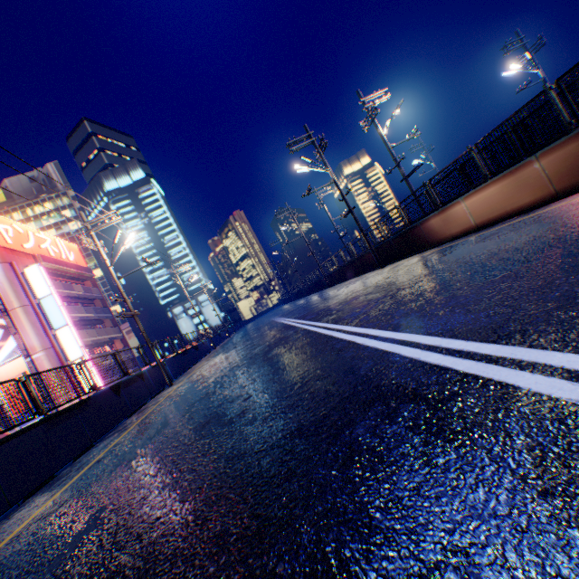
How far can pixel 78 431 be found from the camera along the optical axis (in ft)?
26.7

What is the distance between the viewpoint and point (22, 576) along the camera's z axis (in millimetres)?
2652

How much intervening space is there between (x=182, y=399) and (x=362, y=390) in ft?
22.6

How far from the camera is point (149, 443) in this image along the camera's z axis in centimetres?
505

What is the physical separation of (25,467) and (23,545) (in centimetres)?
398

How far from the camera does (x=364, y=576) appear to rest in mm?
1125

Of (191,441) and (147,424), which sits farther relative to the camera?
(147,424)

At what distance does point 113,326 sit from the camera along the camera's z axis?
41.5 meters

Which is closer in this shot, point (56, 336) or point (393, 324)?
point (393, 324)

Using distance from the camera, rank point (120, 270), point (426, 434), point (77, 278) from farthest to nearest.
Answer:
1. point (120, 270)
2. point (77, 278)
3. point (426, 434)

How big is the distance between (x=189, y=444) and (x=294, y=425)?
6.31 ft

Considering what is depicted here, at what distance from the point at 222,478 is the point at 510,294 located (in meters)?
3.40

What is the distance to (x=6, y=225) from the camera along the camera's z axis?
2936 cm

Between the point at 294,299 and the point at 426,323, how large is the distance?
188 feet

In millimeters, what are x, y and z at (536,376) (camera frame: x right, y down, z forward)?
(1447, 511, 1693)

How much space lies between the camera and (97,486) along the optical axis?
13.8ft

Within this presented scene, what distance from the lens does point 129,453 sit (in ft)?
16.8

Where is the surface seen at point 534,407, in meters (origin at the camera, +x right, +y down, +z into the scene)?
(1.26, 0.61, 1.49)

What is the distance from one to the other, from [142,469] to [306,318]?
27.9 feet

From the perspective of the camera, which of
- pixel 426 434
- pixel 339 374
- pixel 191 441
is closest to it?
pixel 426 434

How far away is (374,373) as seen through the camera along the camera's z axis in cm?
296

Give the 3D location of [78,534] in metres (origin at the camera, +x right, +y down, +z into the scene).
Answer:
(-2.13, 2.47, 2.92)

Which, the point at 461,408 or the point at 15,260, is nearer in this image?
the point at 461,408
